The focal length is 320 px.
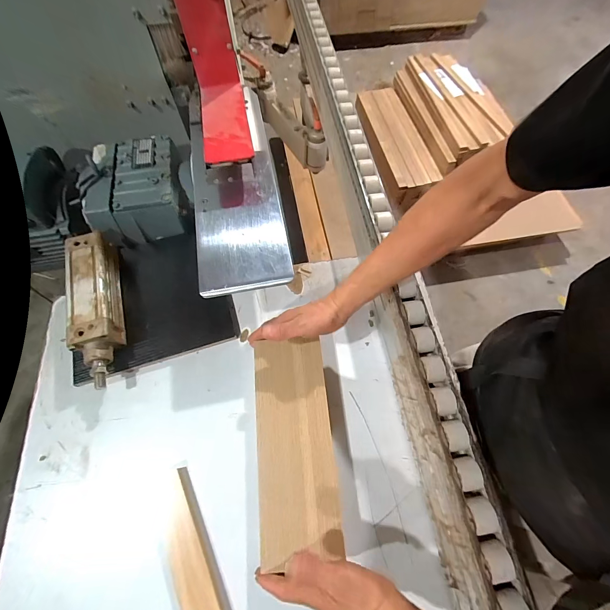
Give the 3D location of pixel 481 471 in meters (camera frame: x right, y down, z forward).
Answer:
(0.204, 0.192, 0.367)

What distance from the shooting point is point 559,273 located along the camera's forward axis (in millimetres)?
1569

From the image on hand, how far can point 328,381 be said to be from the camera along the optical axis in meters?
0.530

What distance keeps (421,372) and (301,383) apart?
0.575 ft

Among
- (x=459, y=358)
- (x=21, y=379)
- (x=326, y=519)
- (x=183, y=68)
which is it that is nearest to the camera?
(x=326, y=519)

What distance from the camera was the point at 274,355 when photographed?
501mm

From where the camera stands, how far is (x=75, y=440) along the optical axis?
50.1cm

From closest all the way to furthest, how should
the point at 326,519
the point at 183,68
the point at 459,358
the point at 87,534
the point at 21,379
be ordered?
the point at 326,519 → the point at 87,534 → the point at 459,358 → the point at 183,68 → the point at 21,379

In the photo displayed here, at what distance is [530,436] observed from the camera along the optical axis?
0.363 meters

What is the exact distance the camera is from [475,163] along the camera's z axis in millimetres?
345

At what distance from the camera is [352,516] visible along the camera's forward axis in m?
0.446

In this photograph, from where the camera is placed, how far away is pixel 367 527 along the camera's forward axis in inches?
17.49

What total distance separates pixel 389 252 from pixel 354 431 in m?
0.283

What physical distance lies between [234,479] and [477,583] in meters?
0.329

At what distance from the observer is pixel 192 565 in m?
0.431

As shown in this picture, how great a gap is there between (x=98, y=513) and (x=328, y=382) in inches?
15.35

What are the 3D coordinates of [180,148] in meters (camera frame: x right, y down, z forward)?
(-0.326, -0.409, 0.830)

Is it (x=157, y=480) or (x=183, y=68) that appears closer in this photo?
(x=157, y=480)

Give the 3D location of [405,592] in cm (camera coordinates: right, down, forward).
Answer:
(13.3, 38.1, 41.9)

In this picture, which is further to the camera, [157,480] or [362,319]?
[362,319]

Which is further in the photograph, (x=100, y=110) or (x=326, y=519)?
(x=100, y=110)

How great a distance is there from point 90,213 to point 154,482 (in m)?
0.485

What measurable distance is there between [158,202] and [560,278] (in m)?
1.787
